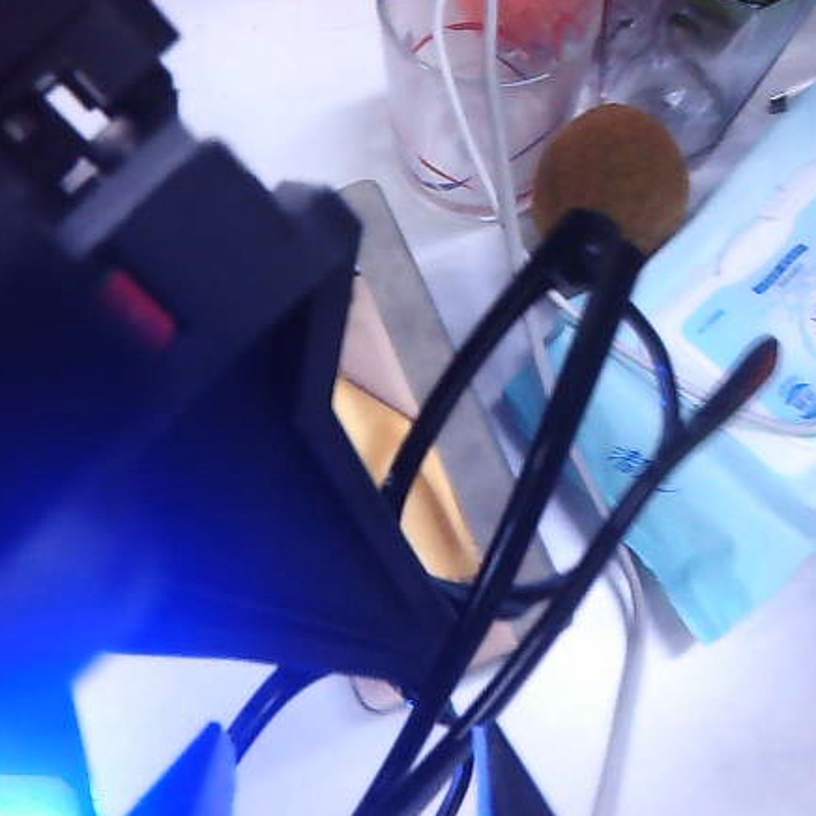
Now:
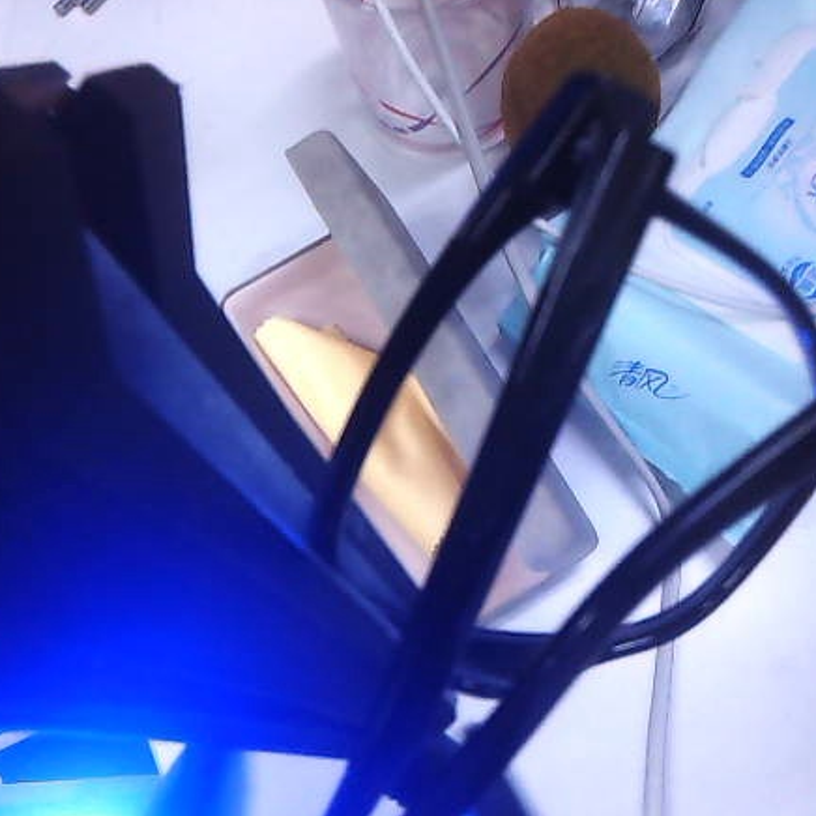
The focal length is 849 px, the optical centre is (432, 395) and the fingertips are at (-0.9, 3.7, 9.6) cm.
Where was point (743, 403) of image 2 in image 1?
[730, 506]
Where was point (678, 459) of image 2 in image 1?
[659, 550]
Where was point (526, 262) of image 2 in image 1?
[542, 332]
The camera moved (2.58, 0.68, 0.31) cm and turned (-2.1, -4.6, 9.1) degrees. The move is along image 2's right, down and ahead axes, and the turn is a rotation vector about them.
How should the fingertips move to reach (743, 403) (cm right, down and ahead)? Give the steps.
In image 1: (730, 506)
Lens distortion: small
With the camera's turn undone = (730, 506) rotated by (2.1, 4.6, -9.1) degrees = (820, 422)
Parallax in x = 820 - 743 = 77 px
Pixels from centre = 820 - 432 = 388 px
Depth = (focal length * move right - pixels from centre * move ahead) / parallax = (849 * 2.58 - 388 * 0.31) / 77 = (2190.42 - 120.28) / 77 = 2070.14 / 77 = 26.9 cm
Right of the camera = (x - centre x) * depth / focal length = (743 - 432) * 26.9 / 849 = 9.9 cm
Down from the camera = (y - centre y) * depth / focal length = (403 - 395) * 26.9 / 849 = 0.3 cm
From the fingertips = (right, down, depth) - fingertips = (9.9, 0.3, 26.9) - (-0.9, 3.7, 9.6) = (10.8, -3.4, 17.3) cm
Between the fingers? no
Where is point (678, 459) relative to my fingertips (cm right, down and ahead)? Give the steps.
In image 1: (659, 550)
Lens distortion: small
With the camera's turn undone = (659, 550) rotated by (2.1, 4.6, -9.1) degrees = (752, 478)
Parallax in x = 752 - 678 = 74 px
Pixels from centre = 752 - 432 = 320 px
Depth = (focal length * move right - pixels from centre * move ahead) / parallax = (849 * 2.58 - 320 * 0.31) / 74 = (2190.42 - 99.2) / 74 = 2091.22 / 74 = 28.3 cm
Right of the camera = (x - centre x) * depth / focal length = (678 - 432) * 28.3 / 849 = 8.2 cm
Down from the camera = (y - centre y) * depth / focal length = (459 - 395) * 28.3 / 849 = 2.1 cm
From the fingertips = (right, down, depth) - fingertips = (8.2, 2.1, 28.3) - (-0.9, 3.7, 9.6) = (9.1, -1.6, 18.7) cm
Between the fingers? no
